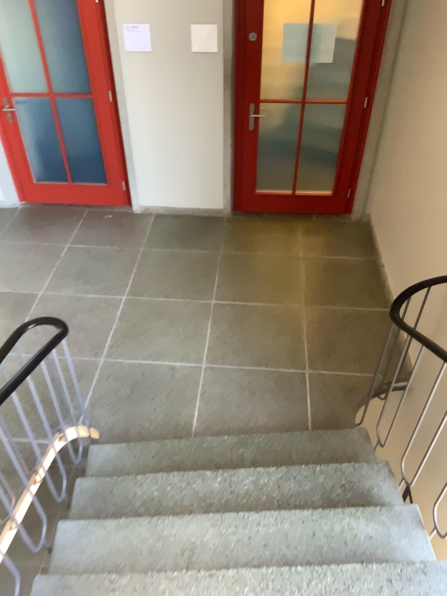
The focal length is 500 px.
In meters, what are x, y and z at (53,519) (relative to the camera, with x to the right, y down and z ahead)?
(-0.76, 1.02, 2.24)

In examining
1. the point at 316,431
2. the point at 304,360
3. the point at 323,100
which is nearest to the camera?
the point at 316,431

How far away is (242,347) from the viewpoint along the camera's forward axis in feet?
12.0

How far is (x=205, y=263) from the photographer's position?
4.40 m

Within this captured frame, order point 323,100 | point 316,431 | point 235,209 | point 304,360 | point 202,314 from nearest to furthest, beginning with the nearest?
point 316,431
point 304,360
point 202,314
point 323,100
point 235,209

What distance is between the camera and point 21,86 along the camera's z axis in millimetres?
4434

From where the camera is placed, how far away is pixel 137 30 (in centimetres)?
399

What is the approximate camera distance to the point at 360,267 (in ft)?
14.3

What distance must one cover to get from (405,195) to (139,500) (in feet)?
8.99

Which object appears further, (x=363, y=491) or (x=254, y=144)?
(x=254, y=144)

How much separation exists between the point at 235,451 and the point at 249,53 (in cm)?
310

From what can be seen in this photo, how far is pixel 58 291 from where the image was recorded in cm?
410

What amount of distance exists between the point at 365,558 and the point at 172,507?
874mm

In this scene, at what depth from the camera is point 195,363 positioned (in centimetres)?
353

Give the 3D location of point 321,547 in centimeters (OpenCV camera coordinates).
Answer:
(41, 107, 210)

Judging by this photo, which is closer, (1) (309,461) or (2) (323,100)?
(1) (309,461)

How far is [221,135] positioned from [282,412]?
101 inches

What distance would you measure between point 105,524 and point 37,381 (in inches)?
52.1

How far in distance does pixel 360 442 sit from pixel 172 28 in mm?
3365

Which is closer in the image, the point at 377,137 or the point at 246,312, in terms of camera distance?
the point at 246,312

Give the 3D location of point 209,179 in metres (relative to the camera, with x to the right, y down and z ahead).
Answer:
(-0.12, -1.07, 4.78)

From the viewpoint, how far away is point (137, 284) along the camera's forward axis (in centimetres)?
418

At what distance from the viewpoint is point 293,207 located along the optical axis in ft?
16.1
